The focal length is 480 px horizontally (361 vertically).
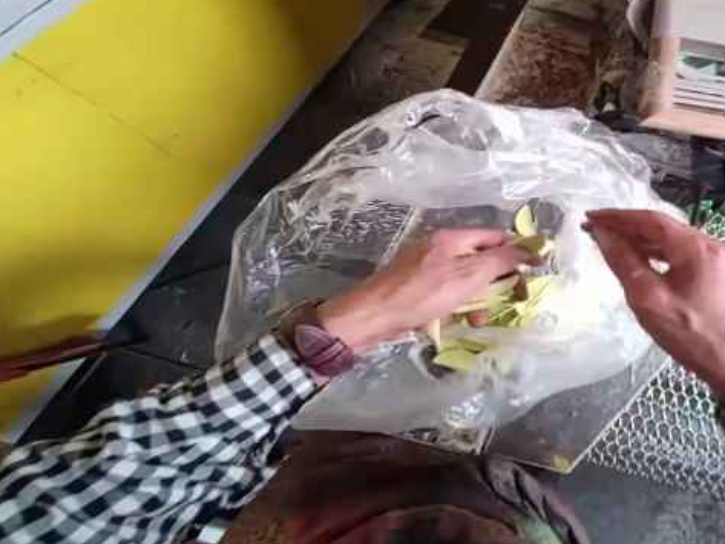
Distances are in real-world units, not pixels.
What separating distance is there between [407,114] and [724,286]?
0.233 m

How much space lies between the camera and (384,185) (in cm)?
33.6

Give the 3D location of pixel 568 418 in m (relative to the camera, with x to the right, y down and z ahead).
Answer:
(0.180, 0.170, 0.438)

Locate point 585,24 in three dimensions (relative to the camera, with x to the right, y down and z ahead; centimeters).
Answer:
(25.8, -39.2, 47.8)

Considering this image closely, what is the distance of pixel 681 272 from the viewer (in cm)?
23.3

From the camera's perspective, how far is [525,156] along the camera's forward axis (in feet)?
1.021

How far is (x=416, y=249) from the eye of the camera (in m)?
0.321

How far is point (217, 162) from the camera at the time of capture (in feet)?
4.107

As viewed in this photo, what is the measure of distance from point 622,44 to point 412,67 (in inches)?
49.30

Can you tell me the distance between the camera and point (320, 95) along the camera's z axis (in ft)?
5.113

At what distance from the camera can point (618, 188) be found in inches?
12.85

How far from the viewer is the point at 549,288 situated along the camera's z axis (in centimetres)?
41.3

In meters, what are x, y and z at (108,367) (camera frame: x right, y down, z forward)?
(-0.539, 0.261, 1.415)

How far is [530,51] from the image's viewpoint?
0.490m
